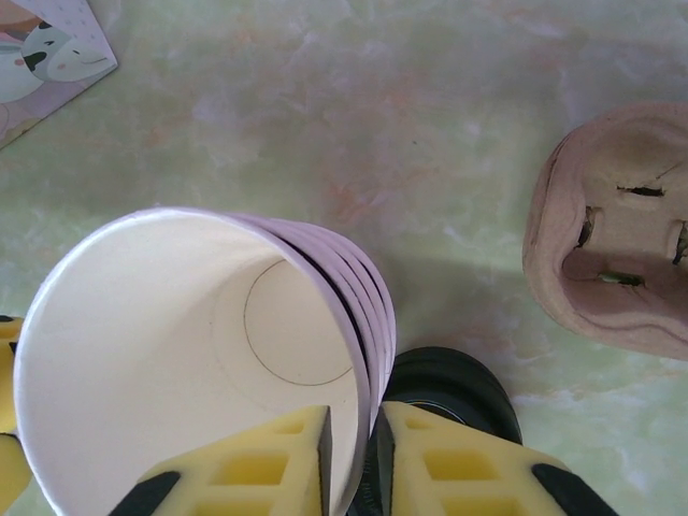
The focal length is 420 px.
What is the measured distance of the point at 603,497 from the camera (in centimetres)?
24.3

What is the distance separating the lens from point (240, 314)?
7.25 inches

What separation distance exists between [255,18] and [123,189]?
0.492 ft

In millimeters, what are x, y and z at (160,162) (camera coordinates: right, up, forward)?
(-131, 67, 292)

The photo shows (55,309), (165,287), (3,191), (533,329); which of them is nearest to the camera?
(55,309)

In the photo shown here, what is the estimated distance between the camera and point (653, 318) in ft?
0.585

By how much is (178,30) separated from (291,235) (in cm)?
25.9

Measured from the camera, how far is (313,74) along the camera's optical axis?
27.0cm

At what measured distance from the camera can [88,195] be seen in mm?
303

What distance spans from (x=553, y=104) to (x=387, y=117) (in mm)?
97

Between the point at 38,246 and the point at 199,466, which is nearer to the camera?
the point at 199,466

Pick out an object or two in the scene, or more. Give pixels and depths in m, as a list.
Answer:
- brown cardboard cup carrier (618, 259): 0.215 m

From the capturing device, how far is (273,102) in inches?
10.84

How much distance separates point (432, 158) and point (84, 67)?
24.2cm

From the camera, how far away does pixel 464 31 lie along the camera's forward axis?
252 millimetres

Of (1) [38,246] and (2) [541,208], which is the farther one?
(1) [38,246]

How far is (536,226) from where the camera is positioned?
19.2 centimetres

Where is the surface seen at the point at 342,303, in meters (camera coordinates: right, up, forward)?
(-0.001, -0.010, 0.095)
